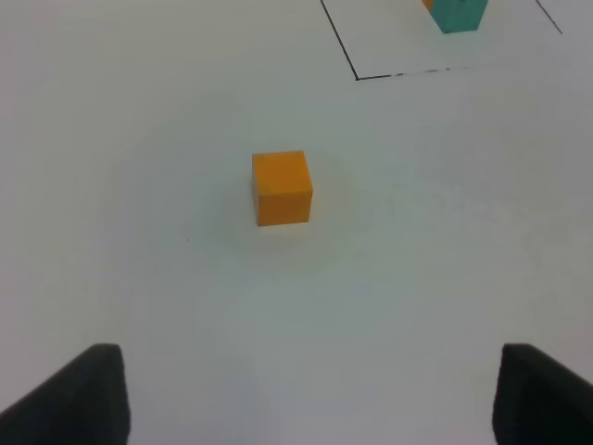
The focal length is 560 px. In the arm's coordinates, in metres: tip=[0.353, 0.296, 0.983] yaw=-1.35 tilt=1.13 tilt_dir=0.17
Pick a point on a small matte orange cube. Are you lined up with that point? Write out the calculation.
Small matte orange cube: pixel (283, 189)
Where the gripper would land if lowered vertically: below the picture
Gap right in the picture: about 0.001 m
Gap up in the picture: about 0.207 m
Picture right, in the arm's axes = (cos(yaw), sin(yaw)) = (cos(-1.35), sin(-1.35)) = (0.219, -0.976)
Picture up, in the arm's axes = (-sin(yaw), cos(yaw)) = (0.976, 0.219)
Move = gap right * picture right + gap up * picture up = 0.001 * (0.219, -0.976) + 0.207 * (0.976, 0.219) = (0.202, 0.044) m
Target = tip + move = (0.353, 0.296) + (0.202, 0.044) = (0.555, 0.340) m
Length of the move = sqrt(0.202^2 + 0.044^2) = 0.207 m
Lined up (within 0.02 m)? 0.207 >= 0.02, so no
